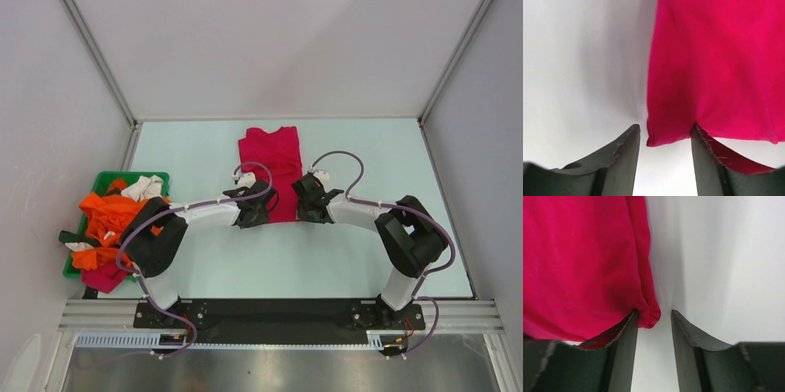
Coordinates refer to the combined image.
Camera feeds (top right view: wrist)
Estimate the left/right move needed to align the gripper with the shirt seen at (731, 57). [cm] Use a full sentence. To line the gripper up with the shirt seen at (731, 57), it needs to move 4.7 centimetres right.
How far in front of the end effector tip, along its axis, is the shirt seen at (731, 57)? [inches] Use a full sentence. In the gripper's forward direction, the gap from the tips to the shirt seen at (731, 57) measures 1.2 inches.
